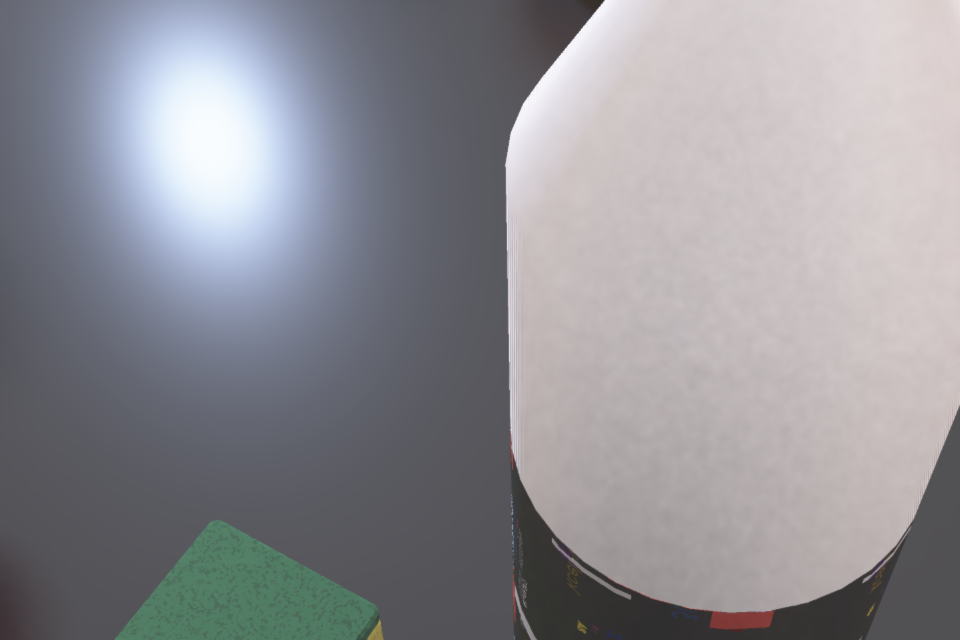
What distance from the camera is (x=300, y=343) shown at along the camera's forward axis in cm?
52.0

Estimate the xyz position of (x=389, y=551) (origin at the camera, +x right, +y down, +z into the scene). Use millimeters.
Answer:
(-29, 75, 466)

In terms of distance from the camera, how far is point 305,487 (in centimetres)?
48.2

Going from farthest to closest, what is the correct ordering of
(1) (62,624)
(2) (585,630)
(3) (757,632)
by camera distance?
(1) (62,624)
(2) (585,630)
(3) (757,632)

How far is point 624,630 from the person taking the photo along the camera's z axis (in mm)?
298

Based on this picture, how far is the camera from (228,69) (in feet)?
2.010

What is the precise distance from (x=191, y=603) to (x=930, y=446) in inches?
9.55

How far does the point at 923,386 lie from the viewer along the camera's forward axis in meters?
0.232

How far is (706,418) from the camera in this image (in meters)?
0.232

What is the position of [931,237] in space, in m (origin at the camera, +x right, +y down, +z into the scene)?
(0.067, -0.012, 0.215)

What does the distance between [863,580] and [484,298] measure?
262mm

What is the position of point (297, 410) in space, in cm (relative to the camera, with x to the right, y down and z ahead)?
(-6.3, 3.1, 50.2)

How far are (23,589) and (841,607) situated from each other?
0.278 metres

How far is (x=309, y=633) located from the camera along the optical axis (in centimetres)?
41.8

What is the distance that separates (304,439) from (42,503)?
0.089 meters

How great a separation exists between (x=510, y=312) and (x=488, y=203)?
0.971ft

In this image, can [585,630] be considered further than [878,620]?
No

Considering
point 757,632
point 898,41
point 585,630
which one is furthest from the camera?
point 585,630

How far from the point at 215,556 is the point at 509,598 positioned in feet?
0.304

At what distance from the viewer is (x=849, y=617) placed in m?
0.299

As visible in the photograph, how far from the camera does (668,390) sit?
0.753ft

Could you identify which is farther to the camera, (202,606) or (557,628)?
(202,606)
